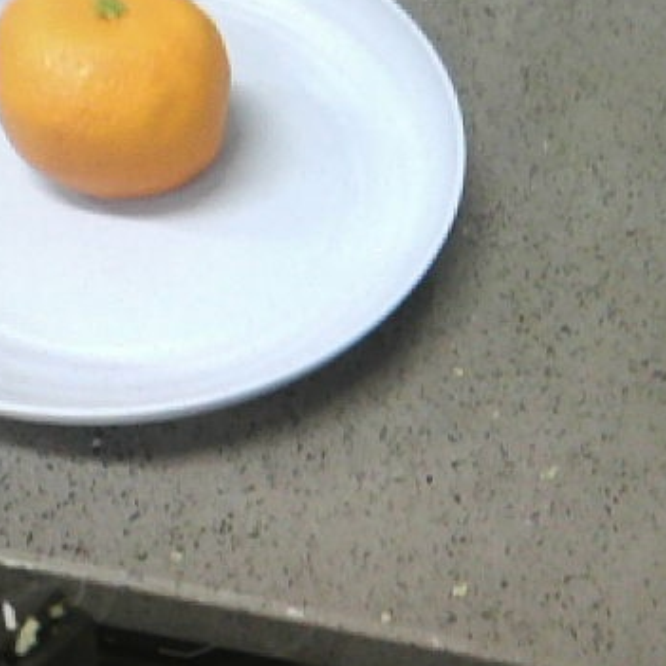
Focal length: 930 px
[request] Would going 17 in forward take the gripper's fingertips beyond the orange @ x=111, y=82? True or false?
[reply] true
[request] Which vertical direction in the image is the orange @ x=111, y=82 from the plate @ x=270, y=243? Answer up or down.
[reply] up
[request] The plate @ x=270, y=243 is the destination. Which way should the orange @ x=111, y=82 be pushed: left or right?
[reply] right
[request] Quick check: if the gripper pushes 20 in straight ahead, do the fingertips go beyond the plate @ x=270, y=243? True or false?
[reply] true
